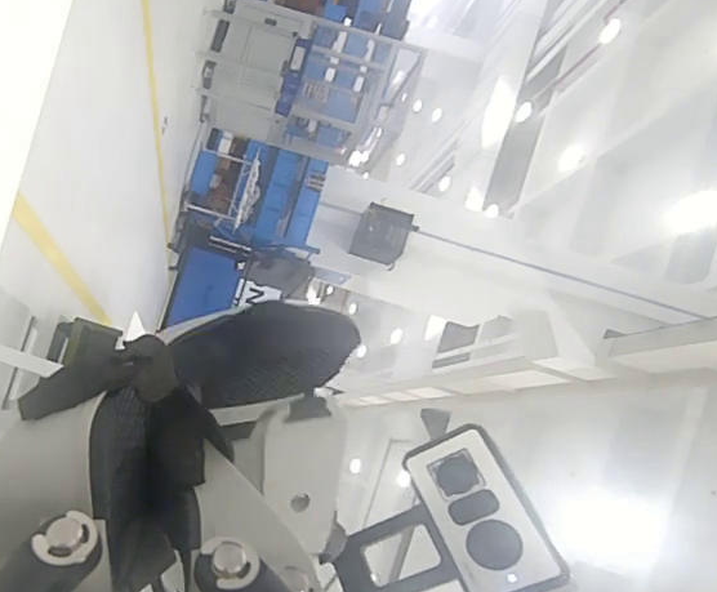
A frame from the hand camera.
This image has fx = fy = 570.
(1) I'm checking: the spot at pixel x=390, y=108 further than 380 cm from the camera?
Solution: yep
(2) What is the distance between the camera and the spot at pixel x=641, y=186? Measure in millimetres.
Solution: 5823 mm
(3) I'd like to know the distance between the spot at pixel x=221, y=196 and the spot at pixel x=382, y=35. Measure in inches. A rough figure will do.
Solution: 77 in
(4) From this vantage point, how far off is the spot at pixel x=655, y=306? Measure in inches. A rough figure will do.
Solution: 215 in
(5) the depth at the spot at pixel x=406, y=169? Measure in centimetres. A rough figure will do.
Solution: 709 cm
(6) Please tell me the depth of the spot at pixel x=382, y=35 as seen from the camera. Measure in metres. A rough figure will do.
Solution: 6.07 m
